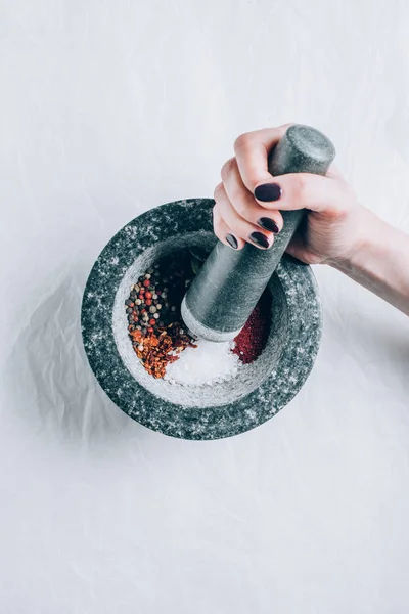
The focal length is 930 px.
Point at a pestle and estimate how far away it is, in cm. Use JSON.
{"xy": [252, 263], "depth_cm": 56.2}
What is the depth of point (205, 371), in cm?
64.0
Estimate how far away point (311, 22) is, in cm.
72.2
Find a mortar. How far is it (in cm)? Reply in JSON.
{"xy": [180, 399], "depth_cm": 60.5}
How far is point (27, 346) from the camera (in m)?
0.684
